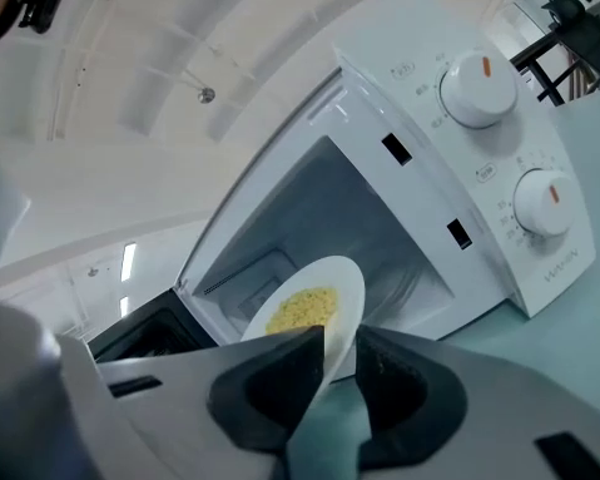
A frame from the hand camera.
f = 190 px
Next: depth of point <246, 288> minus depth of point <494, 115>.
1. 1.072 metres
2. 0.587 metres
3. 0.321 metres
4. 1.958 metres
3.
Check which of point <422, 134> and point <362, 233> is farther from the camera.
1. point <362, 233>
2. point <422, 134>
1.
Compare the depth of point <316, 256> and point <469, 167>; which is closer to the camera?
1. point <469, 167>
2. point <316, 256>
1.
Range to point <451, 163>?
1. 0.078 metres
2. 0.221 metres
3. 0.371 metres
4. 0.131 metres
1.
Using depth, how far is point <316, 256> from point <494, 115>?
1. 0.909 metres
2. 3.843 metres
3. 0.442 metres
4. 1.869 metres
3.
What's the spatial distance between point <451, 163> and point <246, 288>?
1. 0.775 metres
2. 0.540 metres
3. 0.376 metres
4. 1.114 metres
3.
